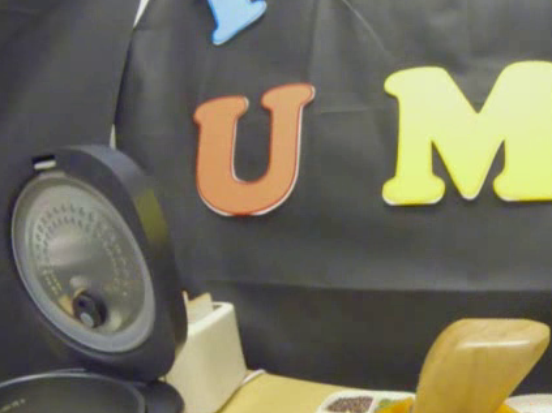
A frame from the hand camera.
Next, the distance between the white appliance seen at [209, 353] and pixel [402, 331].
A: 0.18 m
B: 0.34 m
=> B
the divided snack dish seen at [349, 407] or the spoon handle seen at [461, 377] nearer to camera
A: the divided snack dish
B: the spoon handle
=> B
what is distance of pixel [452, 280] to the camera
A: 2.77 m
B: 0.32 m
C: 1.36 m
D: 0.66 m
=> D
depth from camera for pixel [249, 223]
A: 3.11 m
B: 2.03 m
C: 1.33 m
D: 0.87 m
=> D
Please determine whether pixel [415, 287] is closer to the camera than pixel [184, 253].
A: Yes
B: No
=> A
Say the depth of pixel [127, 56].
A: 0.65 m
B: 1.15 m
=> B
Check if the white appliance seen at [209, 353] is closer to camera than pixel [141, 326].
A: No
B: Yes
=> A
